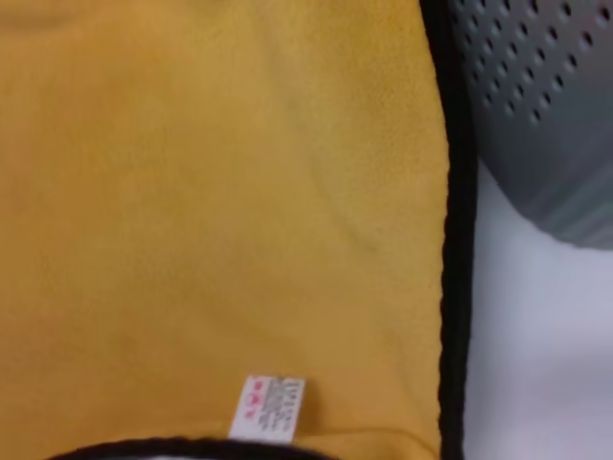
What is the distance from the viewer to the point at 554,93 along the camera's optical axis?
0.631 feet

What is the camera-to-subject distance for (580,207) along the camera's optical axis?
21.6cm

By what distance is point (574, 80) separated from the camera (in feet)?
0.590

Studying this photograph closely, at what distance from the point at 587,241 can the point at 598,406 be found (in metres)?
0.067

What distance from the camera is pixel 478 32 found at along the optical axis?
22.1cm

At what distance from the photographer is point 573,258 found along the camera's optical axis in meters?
0.255

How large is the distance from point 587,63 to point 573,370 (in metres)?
0.129

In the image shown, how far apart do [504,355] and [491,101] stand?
10.5 cm

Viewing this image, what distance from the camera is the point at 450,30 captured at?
24.7 cm

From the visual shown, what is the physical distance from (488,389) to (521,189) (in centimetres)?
8.4

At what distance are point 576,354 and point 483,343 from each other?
0.123 ft

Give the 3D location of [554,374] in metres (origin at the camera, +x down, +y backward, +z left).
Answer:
(0.059, -0.240, -0.099)

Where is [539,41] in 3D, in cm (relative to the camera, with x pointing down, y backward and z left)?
(-6.1, -18.7, -7.2)

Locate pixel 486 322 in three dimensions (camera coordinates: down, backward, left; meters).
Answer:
(0.039, -0.248, -0.074)

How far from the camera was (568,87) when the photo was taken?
0.184 m

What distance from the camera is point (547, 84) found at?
0.194 meters

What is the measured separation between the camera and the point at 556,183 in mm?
218

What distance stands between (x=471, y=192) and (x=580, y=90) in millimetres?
82
